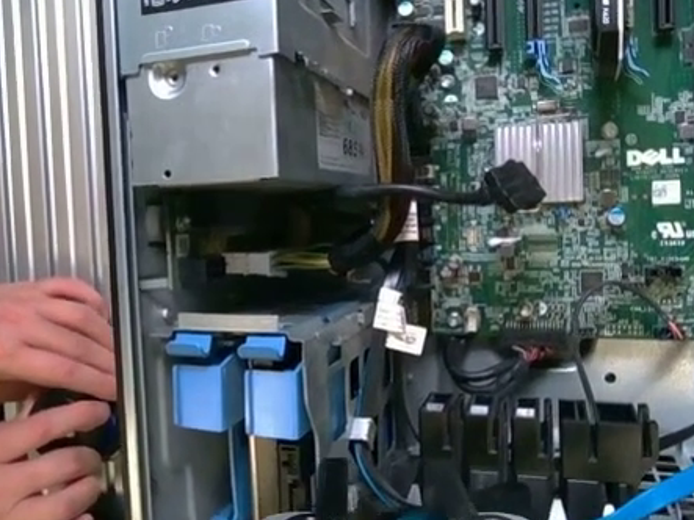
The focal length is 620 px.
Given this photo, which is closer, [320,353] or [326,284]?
[320,353]

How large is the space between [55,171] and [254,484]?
327 mm

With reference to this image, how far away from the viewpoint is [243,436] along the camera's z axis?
27.9cm

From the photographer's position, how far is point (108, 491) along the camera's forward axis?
18.53 inches

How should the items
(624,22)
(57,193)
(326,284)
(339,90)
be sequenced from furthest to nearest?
1. (57,193)
2. (326,284)
3. (339,90)
4. (624,22)

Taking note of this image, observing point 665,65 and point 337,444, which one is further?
point 665,65

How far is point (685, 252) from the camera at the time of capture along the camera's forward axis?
12.41 inches

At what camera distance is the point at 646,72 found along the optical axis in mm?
306

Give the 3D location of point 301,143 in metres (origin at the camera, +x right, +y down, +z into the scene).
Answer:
(-0.018, -0.046, 0.242)

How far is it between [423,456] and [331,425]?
0.05 m

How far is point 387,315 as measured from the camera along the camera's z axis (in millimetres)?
304

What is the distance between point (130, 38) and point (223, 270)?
10.4 centimetres

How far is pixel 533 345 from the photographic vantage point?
33.8cm

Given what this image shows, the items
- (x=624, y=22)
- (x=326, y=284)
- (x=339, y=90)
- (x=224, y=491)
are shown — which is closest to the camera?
(x=624, y=22)

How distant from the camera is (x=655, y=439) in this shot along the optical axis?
0.26 meters

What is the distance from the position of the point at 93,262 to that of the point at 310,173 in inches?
11.03

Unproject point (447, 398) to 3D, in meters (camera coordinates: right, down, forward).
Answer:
(0.050, 0.069, 0.307)

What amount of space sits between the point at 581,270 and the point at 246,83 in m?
0.21

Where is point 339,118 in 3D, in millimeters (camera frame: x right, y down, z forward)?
(-4, -66, 284)

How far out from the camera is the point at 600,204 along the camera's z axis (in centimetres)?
32.5

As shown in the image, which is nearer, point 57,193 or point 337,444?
point 337,444

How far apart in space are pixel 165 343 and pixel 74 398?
198mm

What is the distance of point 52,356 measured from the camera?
0.40 metres
